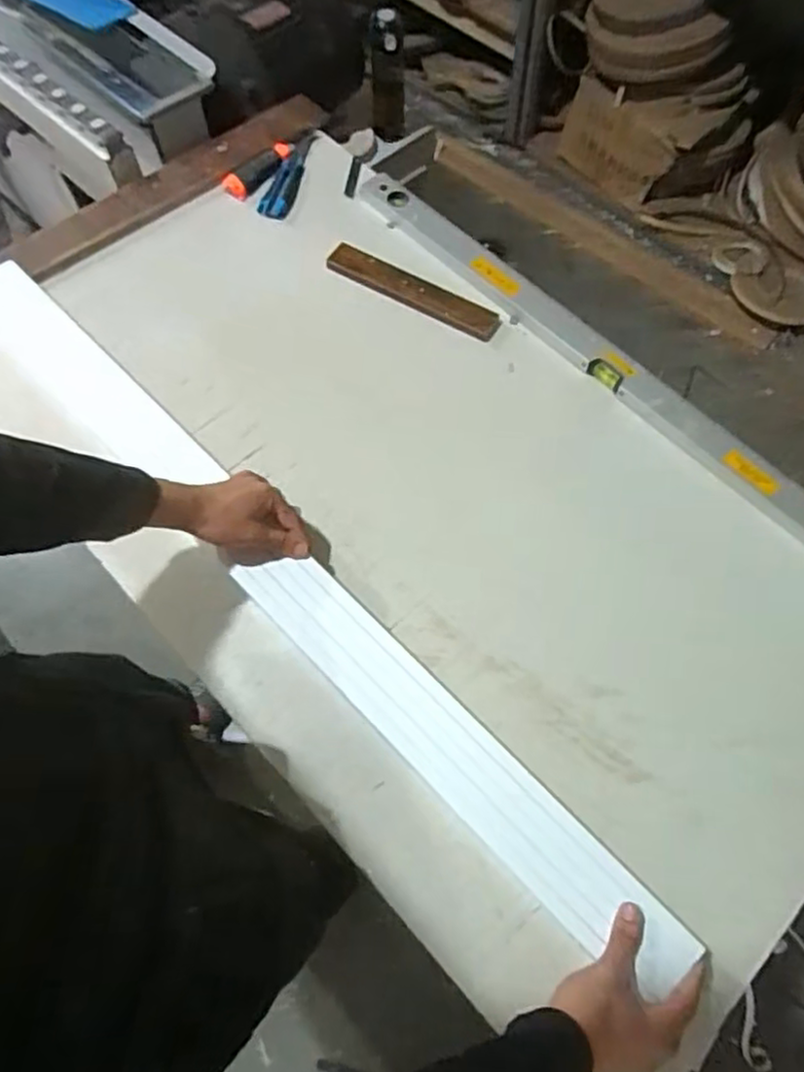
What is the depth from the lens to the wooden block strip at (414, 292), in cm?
92.7
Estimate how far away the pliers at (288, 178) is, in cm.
101.8
